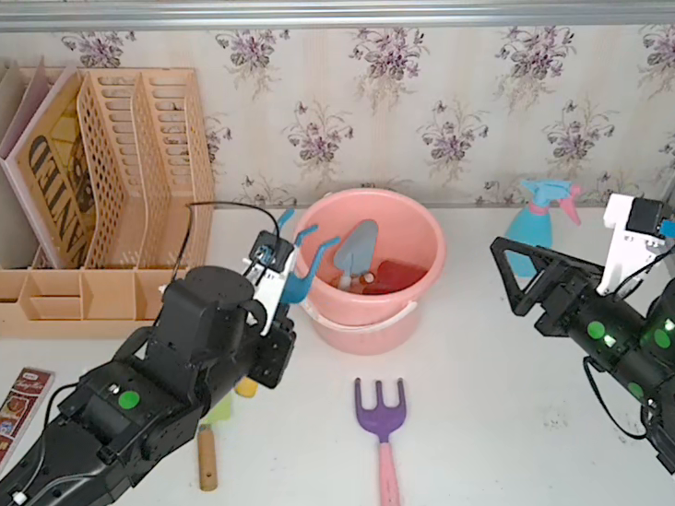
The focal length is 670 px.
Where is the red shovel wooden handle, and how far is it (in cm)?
(390, 276), 99.6 cm
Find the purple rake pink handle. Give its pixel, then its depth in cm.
(384, 417), 95.4 cm
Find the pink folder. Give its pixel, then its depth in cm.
(40, 95), 95.0 cm
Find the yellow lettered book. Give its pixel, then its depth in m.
(55, 168), 0.971 m
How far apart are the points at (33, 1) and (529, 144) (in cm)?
82.2
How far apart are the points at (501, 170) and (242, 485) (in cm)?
70.5
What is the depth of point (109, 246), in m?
1.139
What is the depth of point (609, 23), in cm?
101.7
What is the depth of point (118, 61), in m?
1.059
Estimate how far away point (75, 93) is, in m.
1.001
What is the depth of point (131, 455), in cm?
48.5
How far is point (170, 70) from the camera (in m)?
1.048
